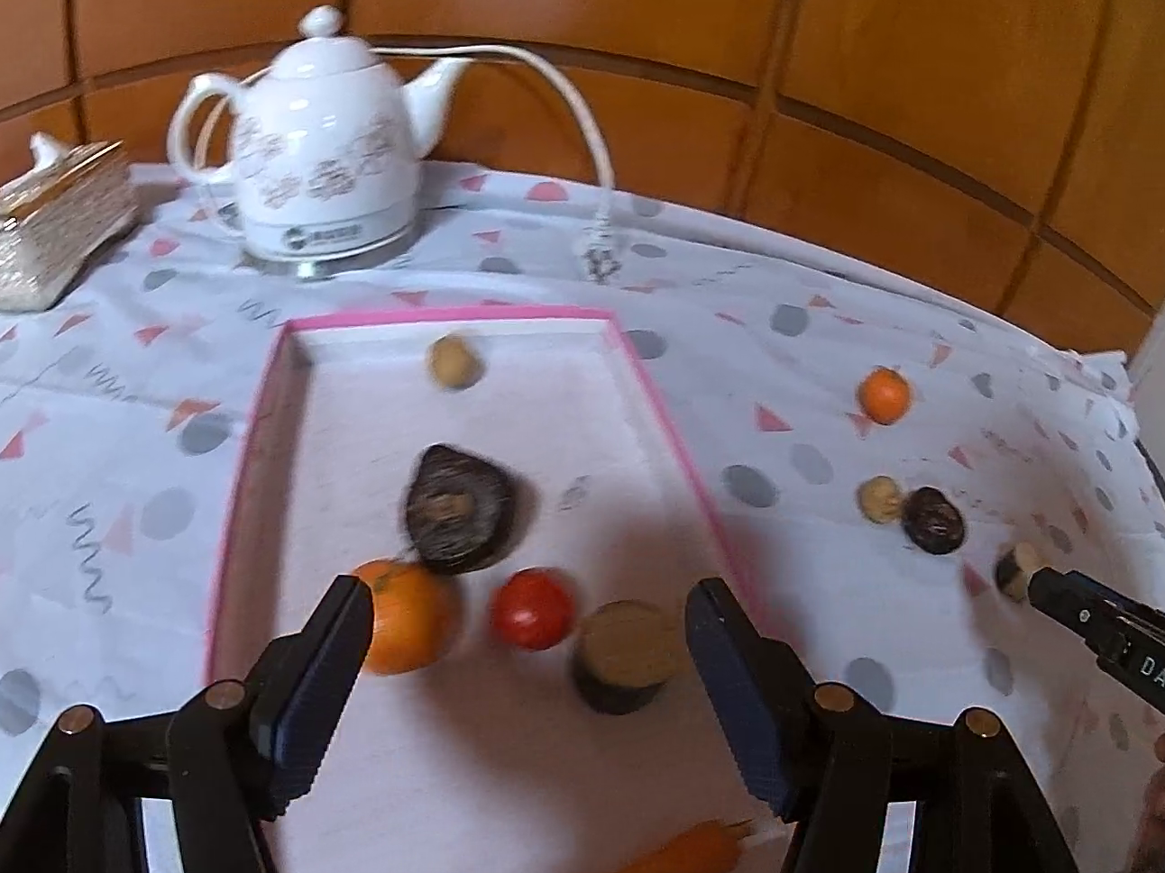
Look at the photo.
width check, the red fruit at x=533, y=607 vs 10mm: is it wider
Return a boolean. True
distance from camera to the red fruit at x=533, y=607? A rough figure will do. 18cm, roughly.
